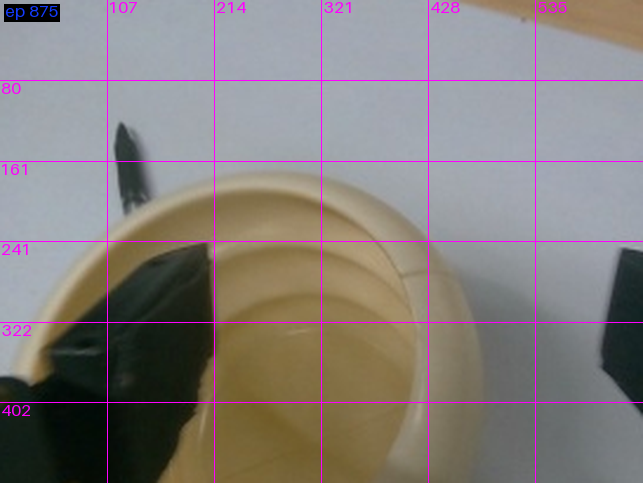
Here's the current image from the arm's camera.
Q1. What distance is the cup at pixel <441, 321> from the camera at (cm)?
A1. Close to 9.7 cm.

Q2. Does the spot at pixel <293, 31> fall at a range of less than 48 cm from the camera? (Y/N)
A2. Y

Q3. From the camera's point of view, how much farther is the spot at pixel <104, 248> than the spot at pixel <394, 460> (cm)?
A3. The spot at pixel <104, 248> is 3.6 cm farther back.

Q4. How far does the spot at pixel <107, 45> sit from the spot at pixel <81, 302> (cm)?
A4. About 26.8 cm.

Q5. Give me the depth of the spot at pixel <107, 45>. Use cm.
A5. 33.2 cm, roughly.

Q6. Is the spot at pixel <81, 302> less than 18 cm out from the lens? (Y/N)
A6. Y

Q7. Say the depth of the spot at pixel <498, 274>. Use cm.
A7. 20.3 cm, roughly.

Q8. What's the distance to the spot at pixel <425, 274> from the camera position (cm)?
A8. 10.3 cm, roughly.

